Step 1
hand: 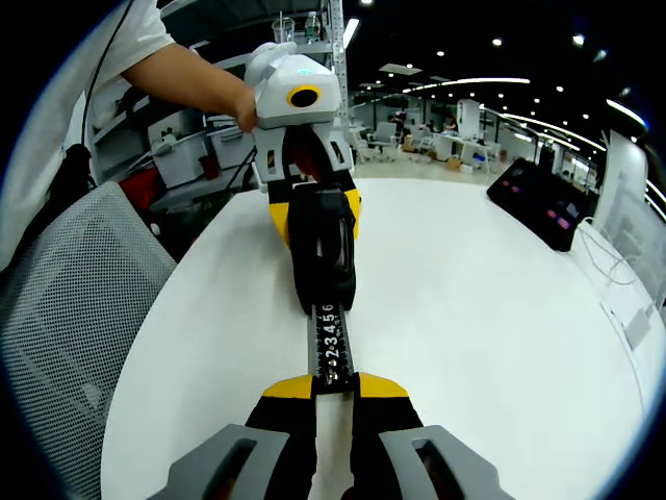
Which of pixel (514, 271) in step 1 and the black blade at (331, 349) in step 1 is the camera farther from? pixel (514, 271) in step 1
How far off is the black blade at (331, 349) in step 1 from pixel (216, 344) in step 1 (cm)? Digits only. 9.4
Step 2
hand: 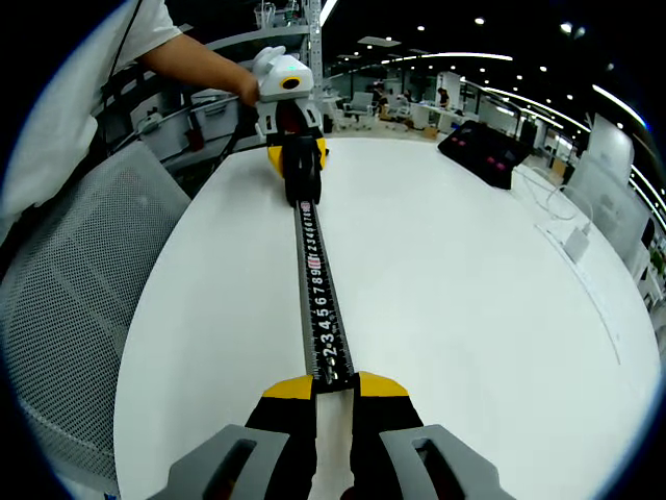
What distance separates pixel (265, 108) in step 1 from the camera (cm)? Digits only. 14.2
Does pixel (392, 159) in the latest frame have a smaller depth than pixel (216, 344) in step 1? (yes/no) No.
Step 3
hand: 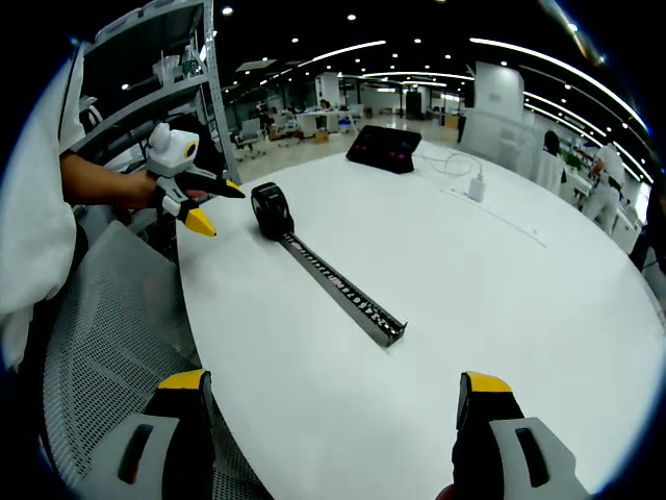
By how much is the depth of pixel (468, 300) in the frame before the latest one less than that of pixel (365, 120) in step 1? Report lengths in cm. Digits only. 440.2
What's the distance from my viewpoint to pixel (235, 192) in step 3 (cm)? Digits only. 33.4
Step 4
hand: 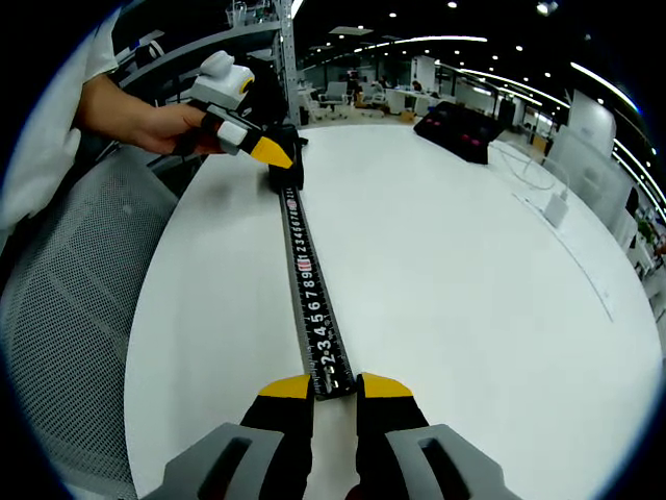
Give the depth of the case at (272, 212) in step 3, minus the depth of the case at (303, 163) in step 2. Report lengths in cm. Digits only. 8.5
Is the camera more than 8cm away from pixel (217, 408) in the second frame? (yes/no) Yes.
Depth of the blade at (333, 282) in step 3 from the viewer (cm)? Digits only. 26.3
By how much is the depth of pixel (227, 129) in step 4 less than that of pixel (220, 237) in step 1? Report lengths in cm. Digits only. 11.2
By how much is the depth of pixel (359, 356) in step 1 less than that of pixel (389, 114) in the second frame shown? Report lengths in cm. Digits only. 370.6
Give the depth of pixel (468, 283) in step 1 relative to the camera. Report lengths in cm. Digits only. 18.3
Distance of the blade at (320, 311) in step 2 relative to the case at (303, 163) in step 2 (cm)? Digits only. 18.4
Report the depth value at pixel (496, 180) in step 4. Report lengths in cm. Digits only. 30.9
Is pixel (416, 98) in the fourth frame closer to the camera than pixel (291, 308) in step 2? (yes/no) No.
